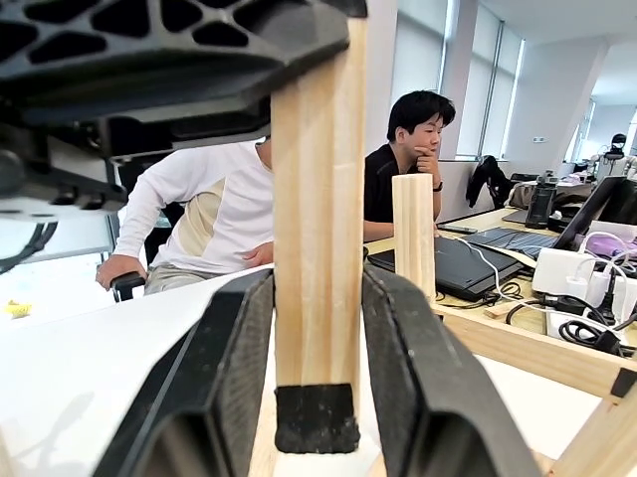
1. State how much farther from the camera point column 471, row 265 is than point column 256, row 312. Measure in centimetres.
60.1 centimetres
2. State how much farther from the camera point column 108, row 318 is than point column 317, row 354. Measure in centimetres.
37.7 centimetres
3. State how much farther from the camera point column 50, row 375 is than point column 344, row 149. Measure in centimetres.
26.2 centimetres
4. Find the distance between point column 268, row 60 and the camera. Measure in centimetres.
6.6 centimetres
5. Can you estimate how far point column 344, row 149 is from point column 50, row 375 in centimetres?
44.8 centimetres
6. Tell me the distance between point column 256, row 312 and point column 471, row 265. Measure in centimetres.
70.0 centimetres
7. I need the actual distance from point column 317, row 354 to point column 108, row 318, not the on-screen one. Measure in centimetres.
50.3 centimetres
